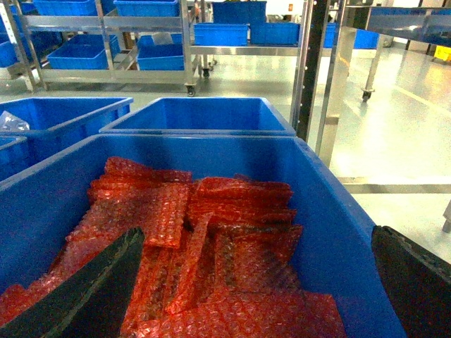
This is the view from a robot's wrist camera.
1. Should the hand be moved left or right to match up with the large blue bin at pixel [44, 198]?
left
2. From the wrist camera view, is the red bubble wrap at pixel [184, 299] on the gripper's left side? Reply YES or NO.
YES
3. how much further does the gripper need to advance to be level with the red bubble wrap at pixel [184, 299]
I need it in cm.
7.8
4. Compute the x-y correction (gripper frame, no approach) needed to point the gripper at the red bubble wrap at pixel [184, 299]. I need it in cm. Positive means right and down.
-4.9, 14.2
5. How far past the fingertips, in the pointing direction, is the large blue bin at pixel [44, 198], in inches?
7.4
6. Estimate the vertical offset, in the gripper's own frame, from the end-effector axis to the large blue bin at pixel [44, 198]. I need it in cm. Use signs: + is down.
11.6
